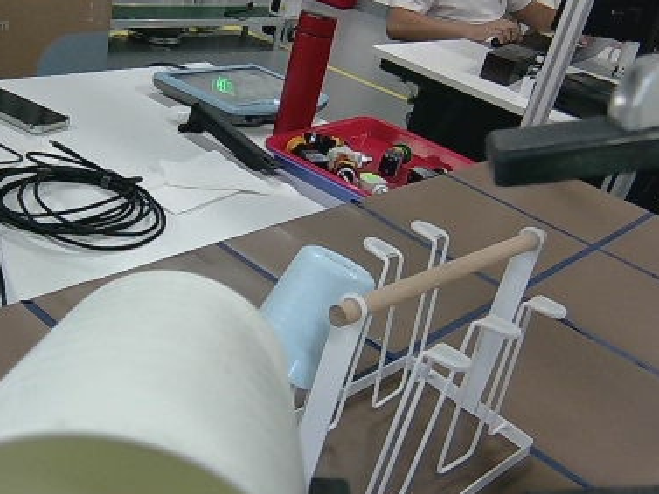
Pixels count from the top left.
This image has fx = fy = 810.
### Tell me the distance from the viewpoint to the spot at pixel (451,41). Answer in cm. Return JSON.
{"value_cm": 250.2}

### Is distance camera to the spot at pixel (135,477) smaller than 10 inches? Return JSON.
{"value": true}

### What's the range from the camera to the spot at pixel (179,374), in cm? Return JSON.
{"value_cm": 12.6}

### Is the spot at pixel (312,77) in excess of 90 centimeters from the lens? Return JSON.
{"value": true}

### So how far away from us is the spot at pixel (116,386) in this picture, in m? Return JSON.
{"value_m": 0.119}

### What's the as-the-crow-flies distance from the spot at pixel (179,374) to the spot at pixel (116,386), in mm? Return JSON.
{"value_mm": 11}

